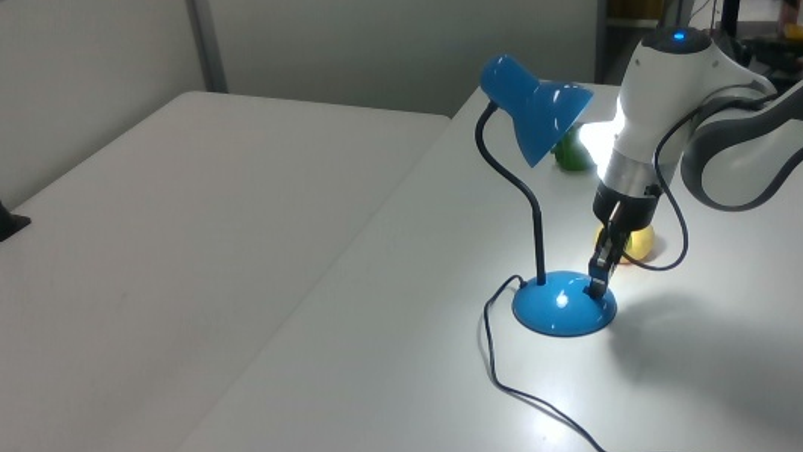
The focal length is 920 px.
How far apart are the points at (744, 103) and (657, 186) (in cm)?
14.2
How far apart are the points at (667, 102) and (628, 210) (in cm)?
14.8
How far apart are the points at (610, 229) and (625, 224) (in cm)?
2.0
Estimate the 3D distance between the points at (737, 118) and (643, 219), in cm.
20.0
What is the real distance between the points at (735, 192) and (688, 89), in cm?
12.6
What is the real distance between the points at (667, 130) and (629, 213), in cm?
11.8
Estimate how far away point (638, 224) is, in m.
1.087
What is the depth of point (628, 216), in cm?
107.6
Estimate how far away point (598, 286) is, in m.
1.183
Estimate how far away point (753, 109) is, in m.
0.932
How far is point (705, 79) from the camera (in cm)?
96.3
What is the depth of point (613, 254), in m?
1.123
